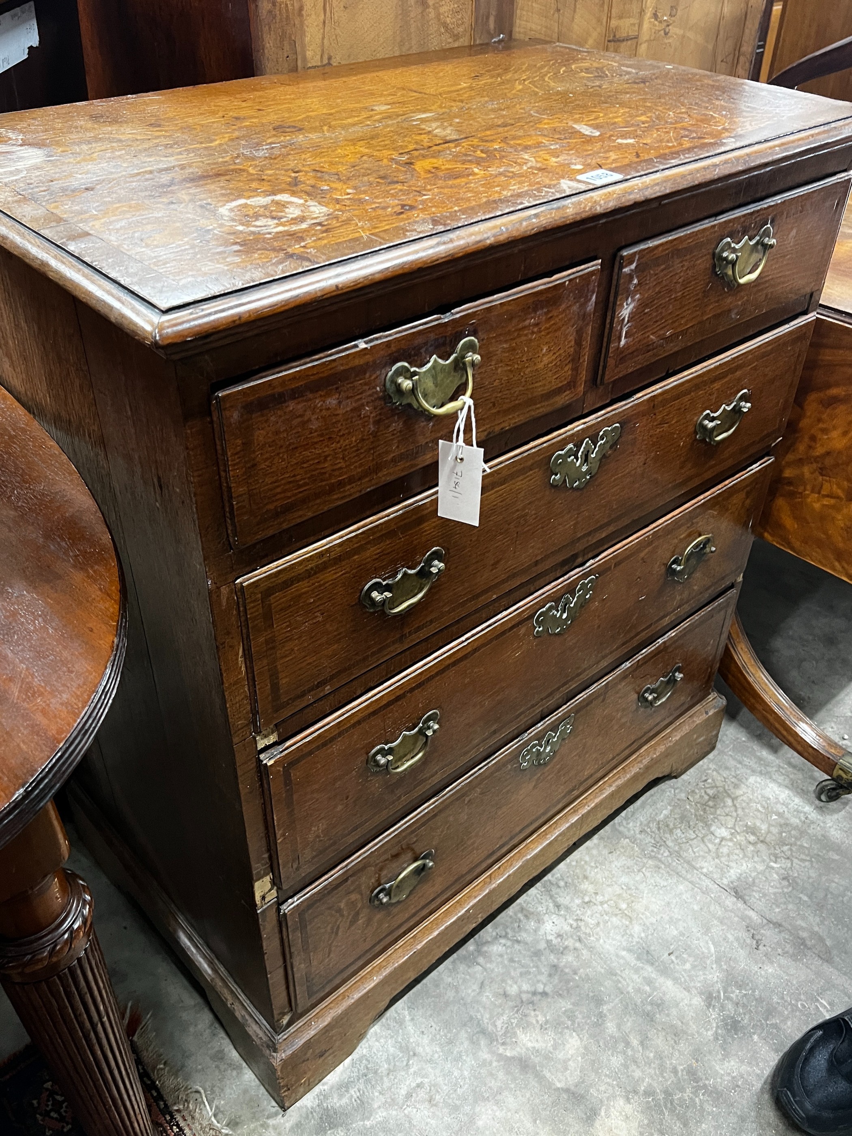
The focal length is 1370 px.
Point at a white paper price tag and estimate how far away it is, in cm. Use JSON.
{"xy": [459, 482], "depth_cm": 97.2}
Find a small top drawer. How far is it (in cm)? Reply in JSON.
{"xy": [360, 420], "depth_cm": 91.3}
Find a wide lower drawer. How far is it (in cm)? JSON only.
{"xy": [515, 526], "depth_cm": 109.1}
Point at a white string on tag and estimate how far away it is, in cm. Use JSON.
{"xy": [461, 429], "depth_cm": 95.7}
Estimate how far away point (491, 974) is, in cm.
139.3
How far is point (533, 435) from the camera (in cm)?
105.9
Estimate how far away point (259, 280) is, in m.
0.827
